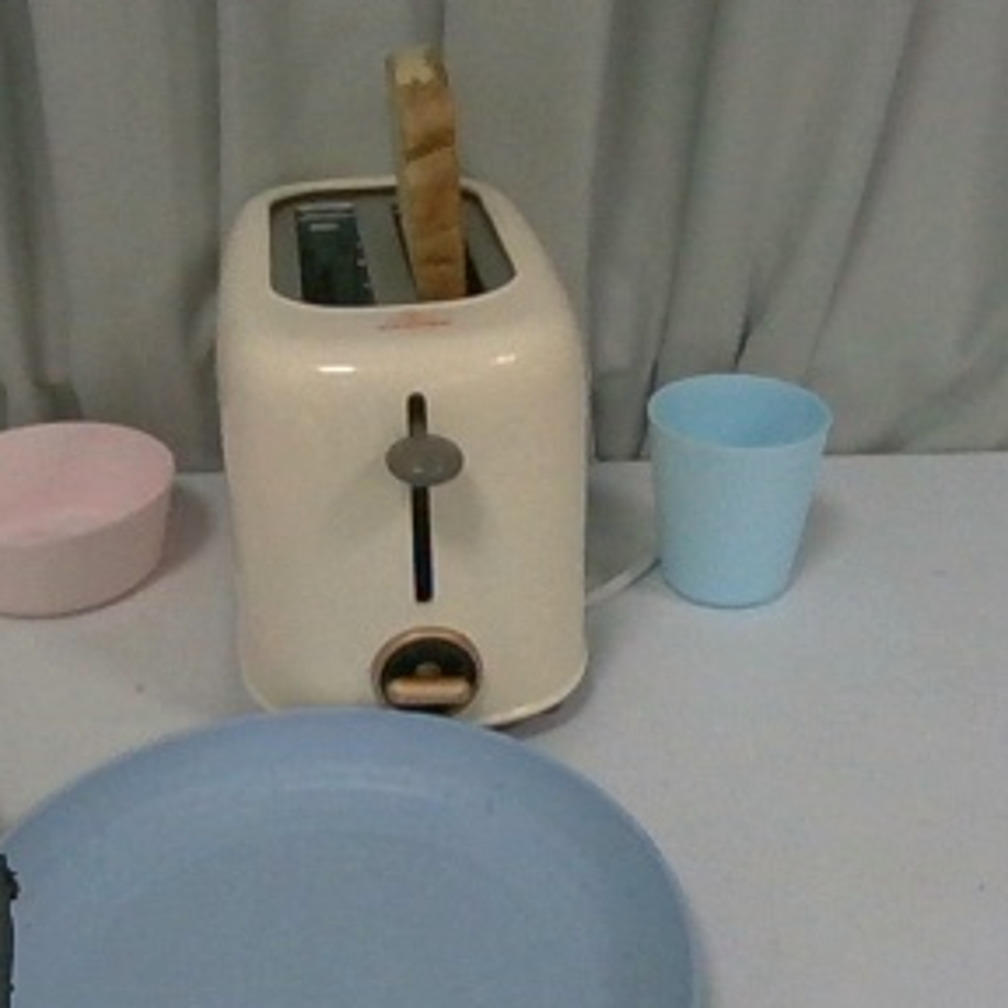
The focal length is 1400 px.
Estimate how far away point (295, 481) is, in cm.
47.1
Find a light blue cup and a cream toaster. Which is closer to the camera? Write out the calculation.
Light blue cup: at (750, 502), depth ~ 58.1 cm
Cream toaster: at (407, 449), depth ~ 44.5 cm
Depths: 44.5 < 58.1
Answer: cream toaster
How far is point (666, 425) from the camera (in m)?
0.623
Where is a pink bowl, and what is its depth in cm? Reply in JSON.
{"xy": [29, 554], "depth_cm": 59.3}
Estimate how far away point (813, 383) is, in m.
0.708
